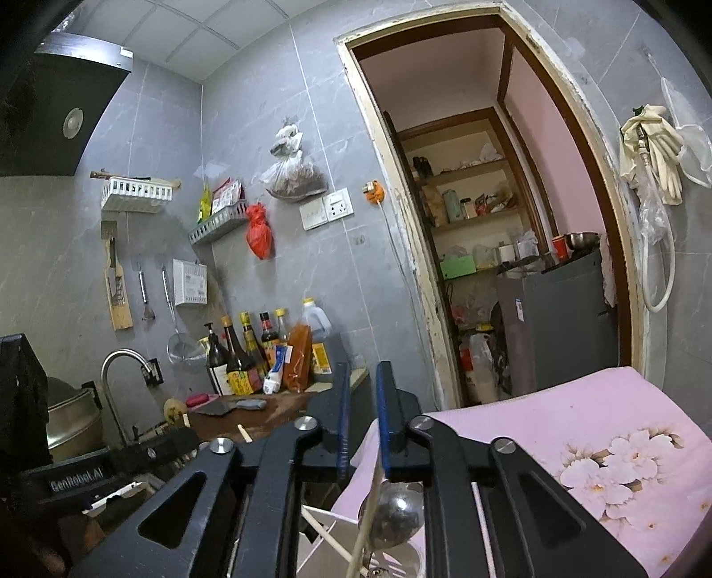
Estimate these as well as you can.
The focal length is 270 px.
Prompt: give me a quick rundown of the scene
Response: It's a kitchen with grey tiled walls, a curved tap, a group of bottles on the counter and utensils hanging up. A pink cloth covers a surface on the right, and an open doorway leads to a space with shelves and a grey cabinet or fridge. Black gripper jaws are in the foreground.

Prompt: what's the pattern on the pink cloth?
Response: Pale flowers

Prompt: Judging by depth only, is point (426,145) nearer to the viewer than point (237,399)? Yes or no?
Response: no

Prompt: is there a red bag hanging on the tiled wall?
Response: Yes, below a small rack

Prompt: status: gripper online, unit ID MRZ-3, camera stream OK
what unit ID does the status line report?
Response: The unit ID is MRZ-3.

